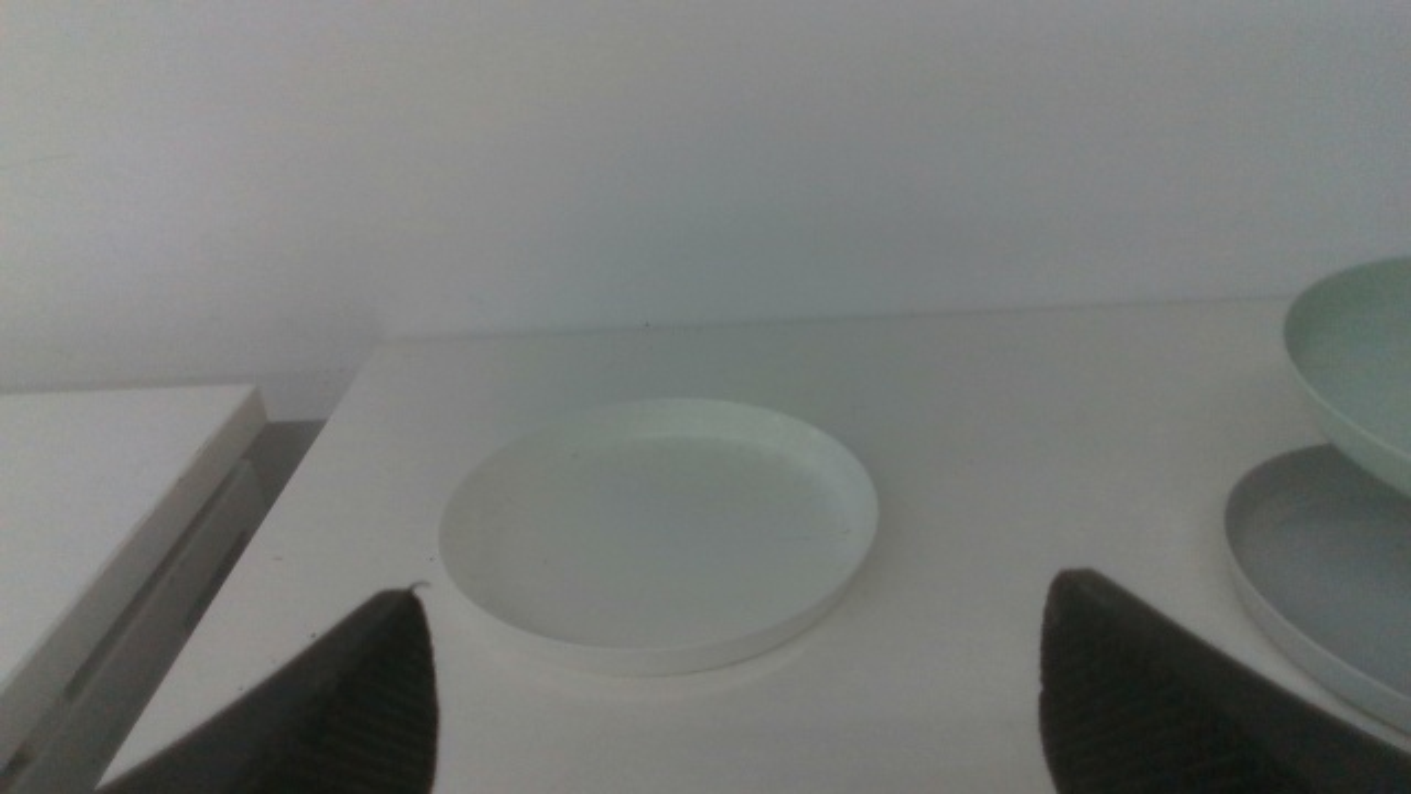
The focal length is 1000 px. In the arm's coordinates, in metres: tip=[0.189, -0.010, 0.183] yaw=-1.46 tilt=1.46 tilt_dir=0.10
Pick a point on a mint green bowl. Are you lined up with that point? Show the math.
Mint green bowl: pixel (1350, 316)
Where the gripper would land if it went straight down: below the picture
Offset right in the picture ~ 0.267 m
Offset up in the picture ~ 0.288 m
Picture right, in the arm's axes = (cos(yaw), sin(yaw)) = (cos(-1.46), sin(-1.46)) = (0.111, -0.994)
Picture up, in the arm's axes = (-sin(yaw), cos(yaw)) = (0.994, 0.111)
Move = offset right * picture right + offset up * picture up = 0.267 * (0.111, -0.994) + 0.288 * (0.994, 0.111) = (0.316, -0.233) m
Goal = tip + move = (0.189, -0.010) + (0.316, -0.233) = (0.505, -0.243) m
Length of the move = sqrt(0.316**2 + (-0.233)**2) = 0.393 m
Lined up (within 0.02 m)? 0.393 >= 0.02, so no
